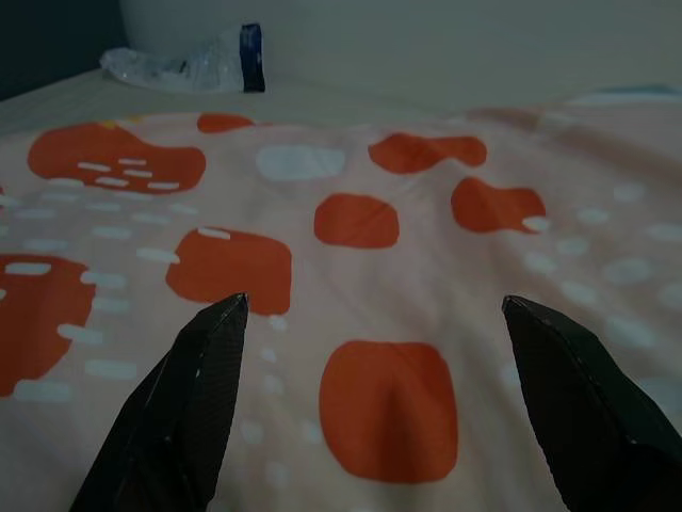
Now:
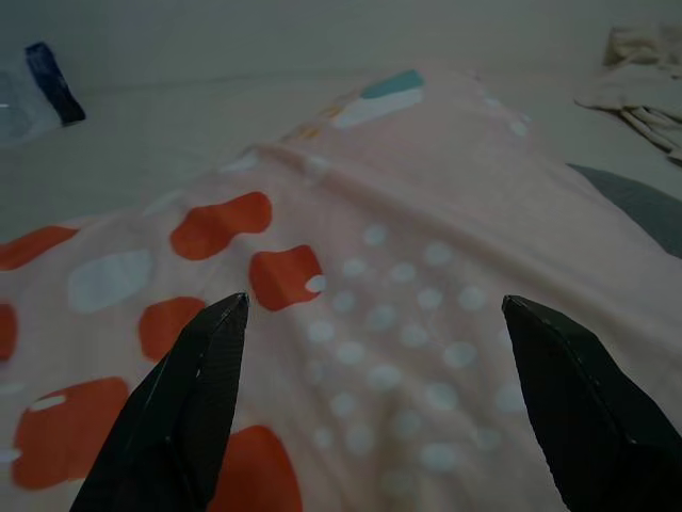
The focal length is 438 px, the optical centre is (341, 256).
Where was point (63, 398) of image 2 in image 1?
[228, 236]
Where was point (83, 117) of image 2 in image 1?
[263, 90]
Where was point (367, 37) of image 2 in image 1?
[548, 101]
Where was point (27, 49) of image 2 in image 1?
[243, 26]
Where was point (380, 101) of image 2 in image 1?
[628, 96]
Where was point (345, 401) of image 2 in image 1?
hidden
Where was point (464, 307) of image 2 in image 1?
out of view
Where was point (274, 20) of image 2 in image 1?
[464, 60]
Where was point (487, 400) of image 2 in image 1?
out of view
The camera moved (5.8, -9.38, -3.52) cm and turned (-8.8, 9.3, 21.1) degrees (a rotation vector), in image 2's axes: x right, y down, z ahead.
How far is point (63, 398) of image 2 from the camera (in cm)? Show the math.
In image 1: (228, 236)
Lens distortion: small
With the camera's turn undone = (228, 236) rotated by (8.8, -9.3, -21.1) degrees = (135, 225)
Shift in y = 225 - 398 = -173 px
Pixels from centre = 225 - 256 = -31 px
Depth = (focal length * move down - pixels from centre * move ahead) / shift = (438 * (-9.38) - (-31) * (-3.52)) / (-173) = (-4108.44 - 109.12) / (-173) = -4217.56 / (-173) = 24.4 cm
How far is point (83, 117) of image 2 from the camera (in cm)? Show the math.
In image 1: (263, 90)
Lens distortion: small
With the camera's turn undone = (263, 90) rotated by (8.8, -9.3, -21.1) degrees = (104, 57)
Shift in y = 57 - 117 = -60 px
Pixels from centre = 57 - 256 = -199 px
Depth = (focal length * move down - pixels from centre * move ahead) / shift = (438 * (-9.38) - (-199) * (-3.52)) / (-60) = (-4108.44 - 700.48) / (-60) = -4808.92 / (-60) = 80.1 cm
